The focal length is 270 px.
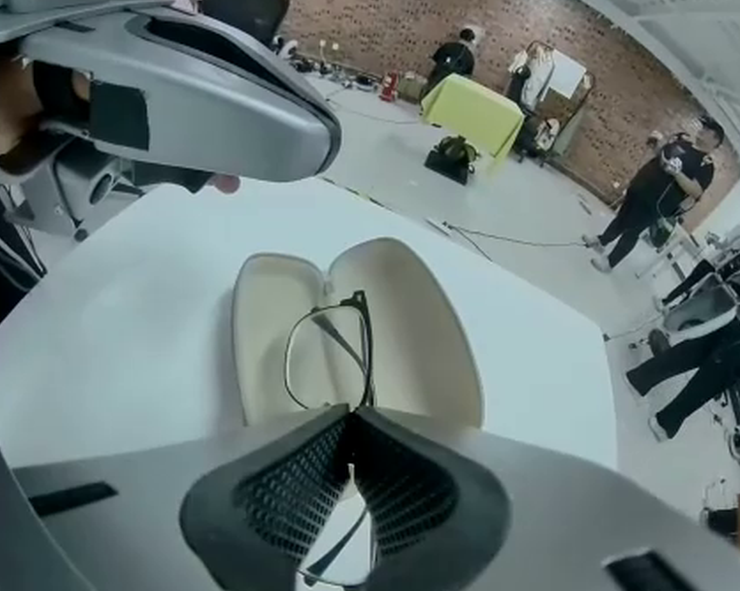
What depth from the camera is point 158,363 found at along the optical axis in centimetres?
16.0

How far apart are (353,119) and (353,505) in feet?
10.109

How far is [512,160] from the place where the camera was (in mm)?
3076

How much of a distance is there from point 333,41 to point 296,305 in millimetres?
5111

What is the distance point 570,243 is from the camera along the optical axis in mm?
2298

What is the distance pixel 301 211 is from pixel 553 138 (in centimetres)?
424.7

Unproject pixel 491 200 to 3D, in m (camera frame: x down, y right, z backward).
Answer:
(-0.836, 1.099, -2.240)

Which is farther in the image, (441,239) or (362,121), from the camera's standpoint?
(362,121)

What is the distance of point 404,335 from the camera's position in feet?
0.663

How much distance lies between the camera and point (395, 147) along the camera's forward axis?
2339 mm

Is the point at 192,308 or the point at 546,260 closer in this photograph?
the point at 192,308

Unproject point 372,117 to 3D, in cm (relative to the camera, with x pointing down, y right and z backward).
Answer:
(-198.8, 5.4, -265.7)

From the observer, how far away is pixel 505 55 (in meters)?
2.752

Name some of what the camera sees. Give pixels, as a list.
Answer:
- open glasses case (425, 331)

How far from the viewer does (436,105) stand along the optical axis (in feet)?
5.740

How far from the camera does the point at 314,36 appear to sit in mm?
3244

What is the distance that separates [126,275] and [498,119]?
220.0 cm

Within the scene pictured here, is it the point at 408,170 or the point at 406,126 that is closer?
the point at 408,170
